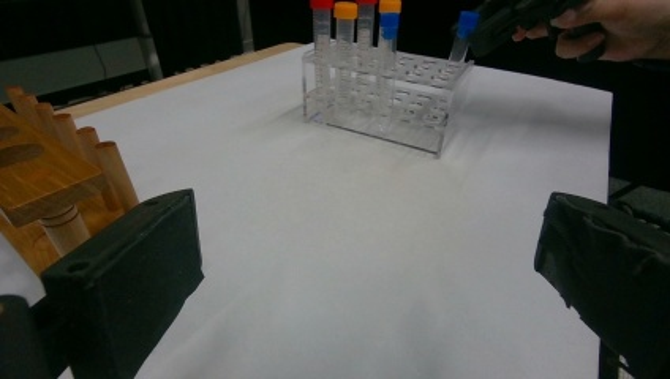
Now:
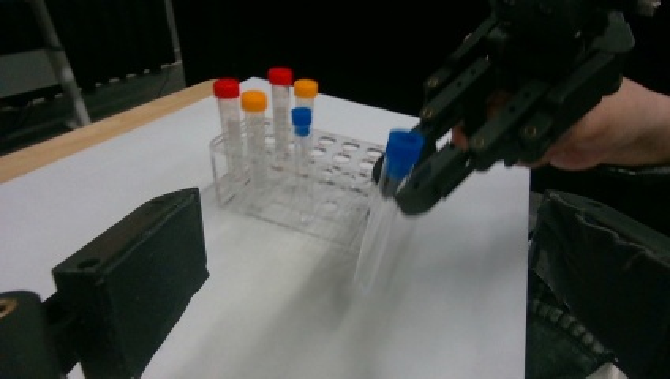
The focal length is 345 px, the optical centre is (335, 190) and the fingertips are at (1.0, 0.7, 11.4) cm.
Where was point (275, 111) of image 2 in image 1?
[362, 22]
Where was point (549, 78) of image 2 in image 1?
out of view
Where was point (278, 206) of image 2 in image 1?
[360, 114]
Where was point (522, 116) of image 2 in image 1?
out of view
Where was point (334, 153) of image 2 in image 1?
[414, 65]
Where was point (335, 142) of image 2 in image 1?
[415, 60]
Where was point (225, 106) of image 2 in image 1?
[318, 16]
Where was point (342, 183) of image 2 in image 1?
[423, 83]
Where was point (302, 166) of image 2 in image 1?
[386, 69]
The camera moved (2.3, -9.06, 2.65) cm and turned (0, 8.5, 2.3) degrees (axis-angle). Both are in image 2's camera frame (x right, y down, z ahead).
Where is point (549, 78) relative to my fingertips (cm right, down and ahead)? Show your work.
Same point in image 1: out of view, so can't triangulate
Estimated depth ≈ 16.5 cm
Right of the camera ≈ 10.4 cm
Down from the camera ≈ -5.4 cm
From the fingertips = (right, down, depth) − fingertips = (10.4, -5.4, 16.5) − (1.0, 0.7, 11.4) = (9.4, -6.1, 5.1) cm
Would closing now pinch that exact spot? no
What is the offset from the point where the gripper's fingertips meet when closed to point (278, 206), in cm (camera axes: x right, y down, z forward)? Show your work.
Same point in image 1: (360, 114)
Lens distortion: small
With the camera's turn undone = (360, 114) rotated by (0, -8.5, -2.3) degrees = (306, 114)
Disparity in y = 114 − 206 = -92 px
Pixels from centre = 114 − 190 = -76 px
Depth = (focal length × move down − pixels from centre × move ahead) ÷ disparity = (345 × (-9.06) − (-76) × 2.65) ÷ (-92) = (-3125.7 − (-201.4)) ÷ (-92) = -2924.3 ÷ (-92) = 31.8 cm
Right of the camera = (x − centre x) × depth ÷ focal length = (278 − 335) × 31.8 ÷ 345 = -5.3 cm
Down from the camera = (y − centre y) × depth ÷ focal length = (206 − 190) × 31.8 ÷ 345 = 1.5 cm
From the fingertips = (right, down, depth) − fingertips = (-5.3, 1.5, 31.8) − (1.0, 0.7, 11.4) = (-6.3, 0.8, 20.4) cm
Would closing now pinch that exact spot? no
